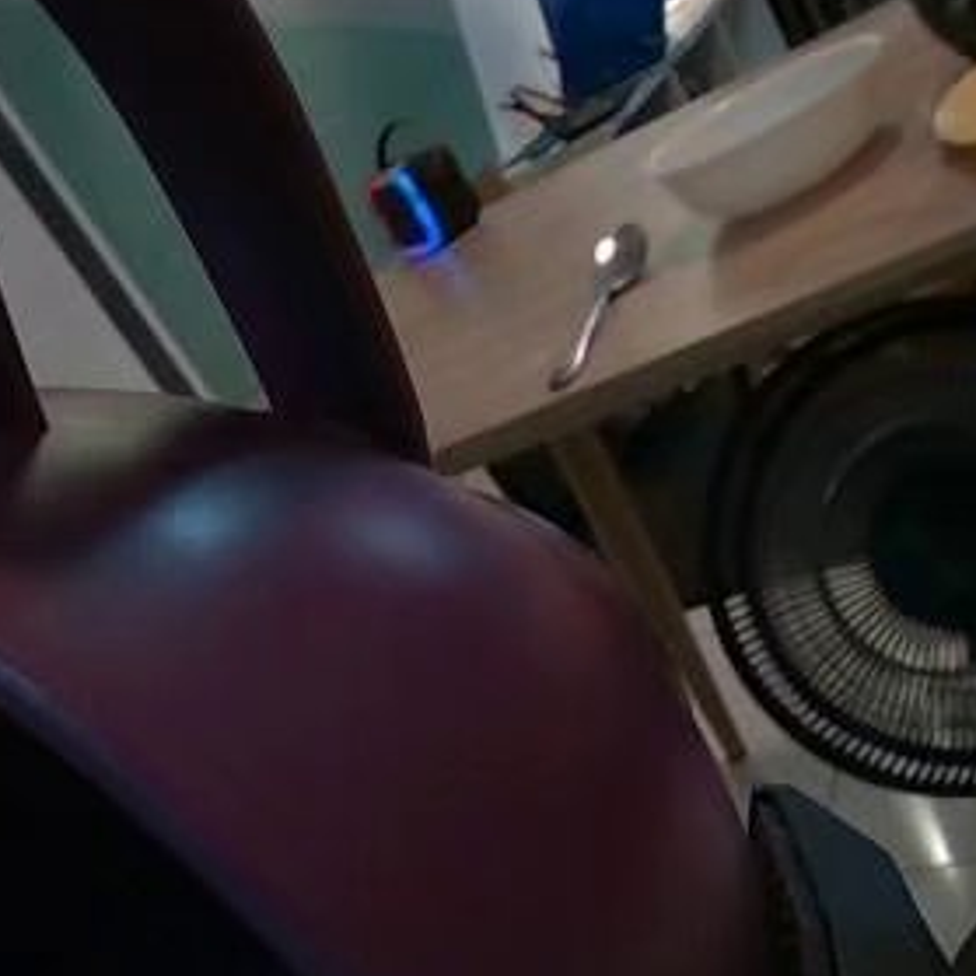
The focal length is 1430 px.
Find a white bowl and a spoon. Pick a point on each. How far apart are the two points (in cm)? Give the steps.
White bowl: at (785, 131), depth: about 77.2 cm
Spoon: at (620, 253), depth: about 81.5 cm
Offset in the image plane: about 10.2 cm
Depth offset = 81.5 - 77.2 = 4.3 cm
Total distance = sqrt(offset in the image plane^2 + depth offset^2) = sqrt(10.2^2 + 4.3^2) = 11.1 cm
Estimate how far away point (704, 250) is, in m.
0.79
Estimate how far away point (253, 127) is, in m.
0.09
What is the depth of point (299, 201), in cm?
9.7
